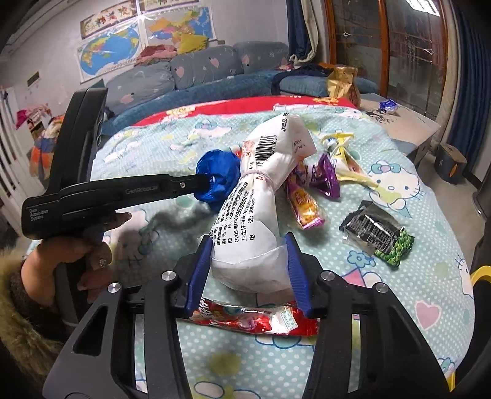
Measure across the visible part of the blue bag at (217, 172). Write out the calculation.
True span ≈ 6.1 cm
Edge pixels: (199, 200), (231, 151)
Apparent span = √((231 - 199)² + (200 - 151)²) = 59 px
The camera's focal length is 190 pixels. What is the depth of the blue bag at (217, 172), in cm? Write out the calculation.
Distance = focal length · true span / apparent span = 190 · 6.1 / 59 = 19.6 cm
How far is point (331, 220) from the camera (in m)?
0.178
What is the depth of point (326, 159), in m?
0.195
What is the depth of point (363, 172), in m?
0.209
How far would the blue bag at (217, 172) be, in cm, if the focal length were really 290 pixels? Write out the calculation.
Distance = focal length · true span / apparent span = 290 · 6.1 / 59 = 30.0 cm
